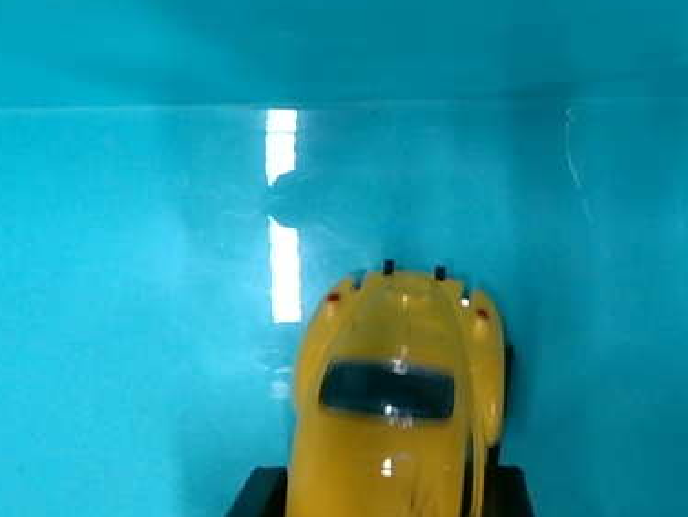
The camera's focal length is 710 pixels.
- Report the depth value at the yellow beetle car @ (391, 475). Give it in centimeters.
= 13.8
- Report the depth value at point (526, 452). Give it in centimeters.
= 17.4
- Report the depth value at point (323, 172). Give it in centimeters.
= 17.0
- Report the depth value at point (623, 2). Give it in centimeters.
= 10.0
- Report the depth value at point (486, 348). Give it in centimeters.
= 15.5
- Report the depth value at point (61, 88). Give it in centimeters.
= 15.8
